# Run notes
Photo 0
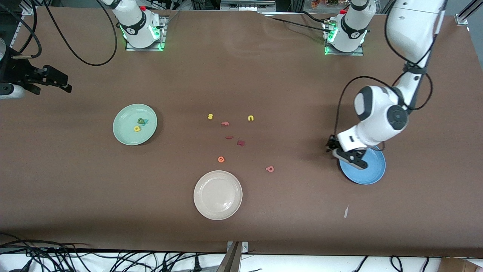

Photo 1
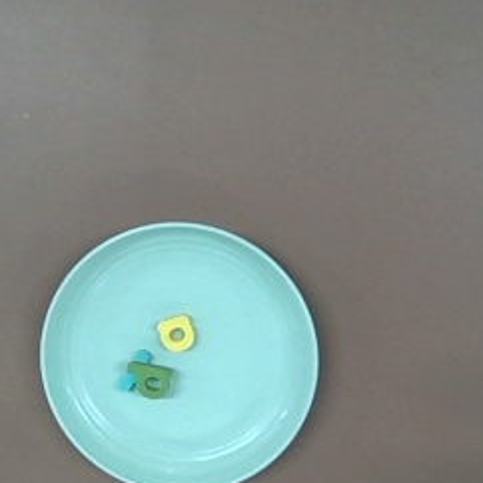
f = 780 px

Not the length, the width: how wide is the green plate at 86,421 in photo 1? 20.1 cm.
